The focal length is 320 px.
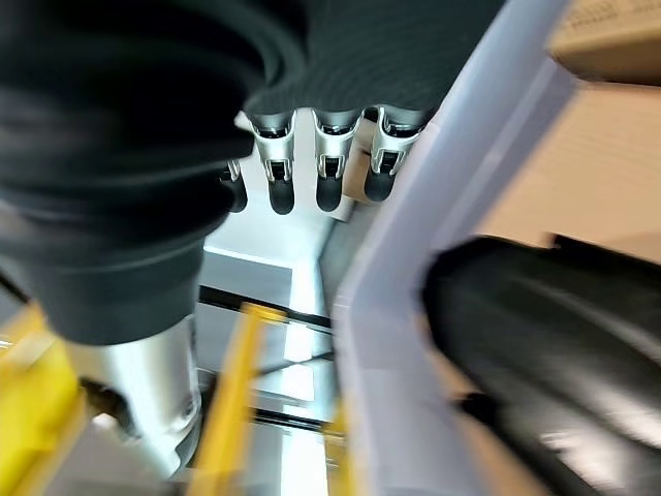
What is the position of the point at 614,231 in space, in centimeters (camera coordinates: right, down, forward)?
(18.8, -2.0, 20.6)

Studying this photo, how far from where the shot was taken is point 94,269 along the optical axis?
0.057m

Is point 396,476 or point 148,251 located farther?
point 396,476

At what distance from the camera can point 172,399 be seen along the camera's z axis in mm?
87

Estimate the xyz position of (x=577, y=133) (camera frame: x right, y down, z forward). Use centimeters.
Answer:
(19.5, -9.7, 24.3)

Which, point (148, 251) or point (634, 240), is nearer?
point (148, 251)

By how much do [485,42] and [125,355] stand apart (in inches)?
14.66

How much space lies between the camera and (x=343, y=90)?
0.251 feet

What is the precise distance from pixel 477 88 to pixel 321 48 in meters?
0.321

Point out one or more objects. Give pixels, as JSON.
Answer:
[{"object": "box wall", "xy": [413, 259]}]

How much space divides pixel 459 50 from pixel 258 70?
0.140 feet

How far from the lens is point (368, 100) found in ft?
0.269

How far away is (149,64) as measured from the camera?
4.6 centimetres

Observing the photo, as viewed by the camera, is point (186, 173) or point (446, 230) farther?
point (446, 230)

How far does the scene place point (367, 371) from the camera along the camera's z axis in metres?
0.363

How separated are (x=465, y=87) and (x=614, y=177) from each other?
160 millimetres

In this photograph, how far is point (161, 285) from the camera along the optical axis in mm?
67

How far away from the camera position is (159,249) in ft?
0.198
